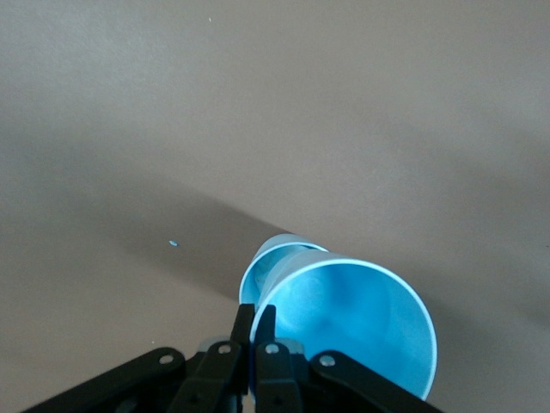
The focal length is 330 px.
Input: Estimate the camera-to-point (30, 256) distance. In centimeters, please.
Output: 29.1 cm
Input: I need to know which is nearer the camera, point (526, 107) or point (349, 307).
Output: point (349, 307)
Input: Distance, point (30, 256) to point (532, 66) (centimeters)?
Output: 47.3 cm
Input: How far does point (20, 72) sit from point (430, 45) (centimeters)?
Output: 34.6 cm
